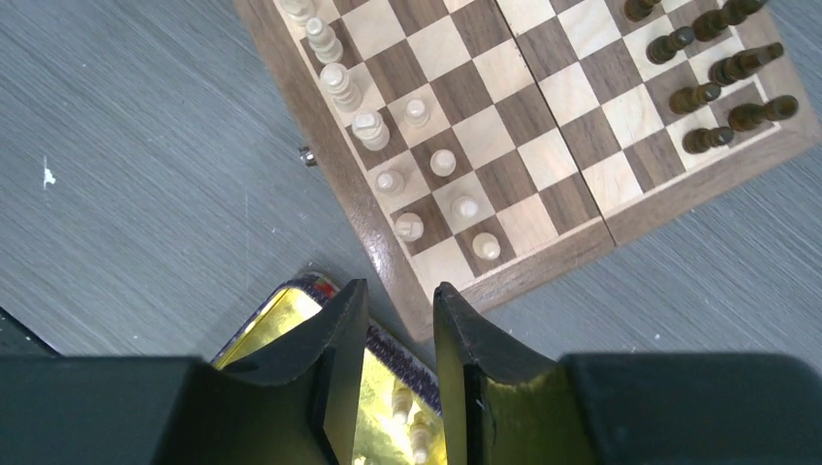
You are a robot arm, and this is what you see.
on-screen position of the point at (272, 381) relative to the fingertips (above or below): below
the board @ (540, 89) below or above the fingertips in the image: above
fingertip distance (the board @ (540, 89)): 17.7 centimeters
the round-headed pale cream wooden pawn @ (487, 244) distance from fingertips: 11.4 centimeters
